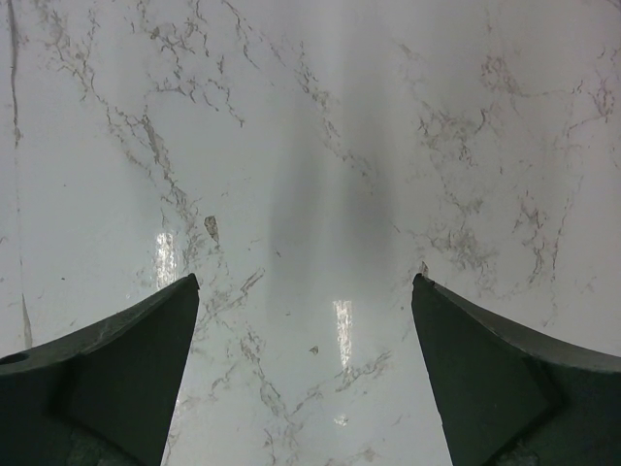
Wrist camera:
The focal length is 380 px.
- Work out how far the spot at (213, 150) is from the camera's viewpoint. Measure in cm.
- 21.6 centimeters from the camera.
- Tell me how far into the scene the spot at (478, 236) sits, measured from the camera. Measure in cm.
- It's about 22.5 centimeters away.
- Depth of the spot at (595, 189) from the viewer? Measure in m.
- About 0.224 meters.
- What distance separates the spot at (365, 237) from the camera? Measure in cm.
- 22.3 centimeters or so.
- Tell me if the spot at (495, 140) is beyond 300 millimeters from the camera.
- no
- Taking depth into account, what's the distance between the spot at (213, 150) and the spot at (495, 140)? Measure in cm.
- 16.3 centimeters
